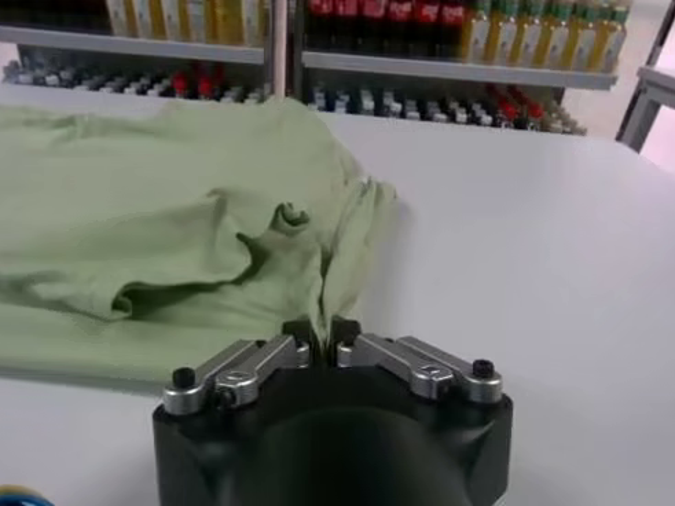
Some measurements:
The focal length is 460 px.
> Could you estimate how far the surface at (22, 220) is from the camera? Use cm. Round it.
I'd estimate 30 centimetres.
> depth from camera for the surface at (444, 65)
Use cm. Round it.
About 123 centimetres.
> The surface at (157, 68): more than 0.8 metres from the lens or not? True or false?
True.
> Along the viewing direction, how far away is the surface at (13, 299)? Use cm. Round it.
The surface at (13, 299) sits about 26 centimetres away.
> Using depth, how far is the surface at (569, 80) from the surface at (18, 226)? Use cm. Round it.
Estimated: 136 centimetres.
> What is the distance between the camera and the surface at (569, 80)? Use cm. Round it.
Its depth is about 125 centimetres.
